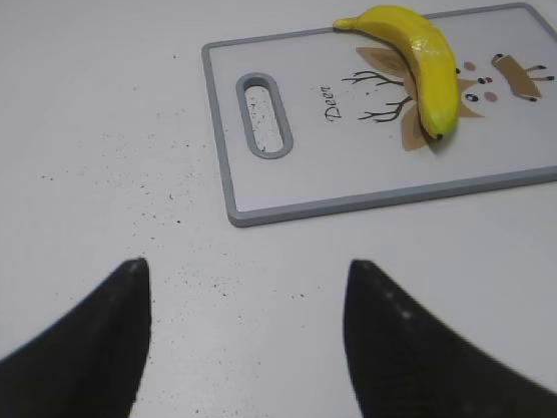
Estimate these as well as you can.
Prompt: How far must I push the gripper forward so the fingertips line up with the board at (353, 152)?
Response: About 30.9 centimeters along the axis.

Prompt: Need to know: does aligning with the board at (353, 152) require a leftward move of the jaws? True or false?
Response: False

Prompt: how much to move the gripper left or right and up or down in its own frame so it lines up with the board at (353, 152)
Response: Go 9.6 centimeters to the right and 6.8 centimeters down.

